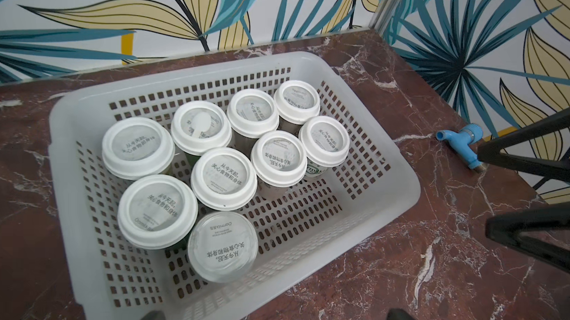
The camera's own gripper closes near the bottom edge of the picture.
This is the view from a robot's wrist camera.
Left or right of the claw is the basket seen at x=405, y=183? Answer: Right
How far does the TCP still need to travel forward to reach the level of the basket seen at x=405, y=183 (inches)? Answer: 8 inches
